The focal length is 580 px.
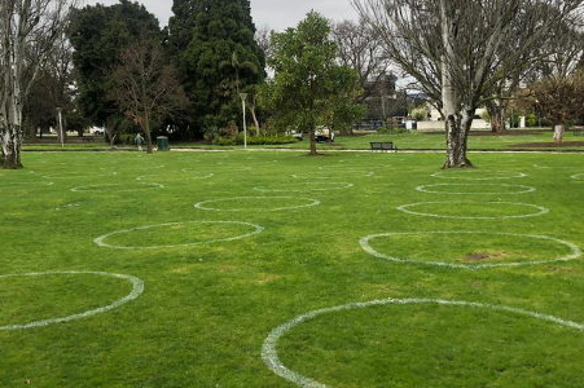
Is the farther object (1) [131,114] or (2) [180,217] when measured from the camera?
(1) [131,114]

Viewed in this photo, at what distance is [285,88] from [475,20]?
10.9 metres

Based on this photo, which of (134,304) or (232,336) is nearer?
(232,336)

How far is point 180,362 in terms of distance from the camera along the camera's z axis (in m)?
4.00

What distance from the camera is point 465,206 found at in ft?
36.0

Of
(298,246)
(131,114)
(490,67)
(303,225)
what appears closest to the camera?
(298,246)

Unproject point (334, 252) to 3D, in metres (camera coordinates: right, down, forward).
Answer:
(0.53, 0.74, 7.29)

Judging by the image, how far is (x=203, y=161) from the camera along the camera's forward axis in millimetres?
28079

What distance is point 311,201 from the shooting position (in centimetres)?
1226

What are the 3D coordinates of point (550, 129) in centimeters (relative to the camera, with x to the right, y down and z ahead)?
(2923, -726, 6614)

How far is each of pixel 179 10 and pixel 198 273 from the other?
5540 cm

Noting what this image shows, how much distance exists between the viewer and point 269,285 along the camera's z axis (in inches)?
231

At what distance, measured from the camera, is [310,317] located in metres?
4.88

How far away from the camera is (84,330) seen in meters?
4.67

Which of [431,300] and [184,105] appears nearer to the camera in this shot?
[431,300]

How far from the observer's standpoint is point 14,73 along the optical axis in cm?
2489

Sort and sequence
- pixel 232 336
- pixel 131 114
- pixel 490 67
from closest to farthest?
pixel 232 336 → pixel 490 67 → pixel 131 114

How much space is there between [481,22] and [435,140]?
2967 cm

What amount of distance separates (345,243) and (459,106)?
13.5m

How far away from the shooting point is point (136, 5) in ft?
184

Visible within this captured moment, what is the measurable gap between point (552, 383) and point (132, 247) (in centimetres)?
575

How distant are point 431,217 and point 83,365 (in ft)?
22.7

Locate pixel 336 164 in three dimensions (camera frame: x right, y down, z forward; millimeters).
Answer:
(1752, -1168, 23073)
